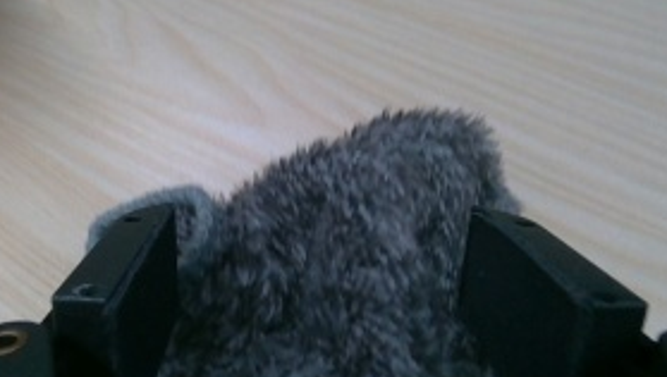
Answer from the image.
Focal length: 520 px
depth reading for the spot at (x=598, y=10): 228mm.
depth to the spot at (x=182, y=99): 173mm.
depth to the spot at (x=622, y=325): 69mm.
